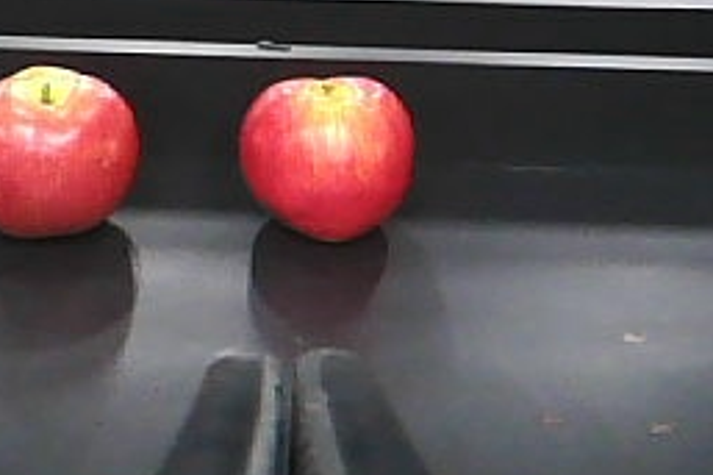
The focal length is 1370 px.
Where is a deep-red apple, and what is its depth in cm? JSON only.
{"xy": [48, 140], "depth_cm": 72.3}
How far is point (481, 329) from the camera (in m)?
0.69
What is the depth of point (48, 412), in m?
0.61
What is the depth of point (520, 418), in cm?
61.5
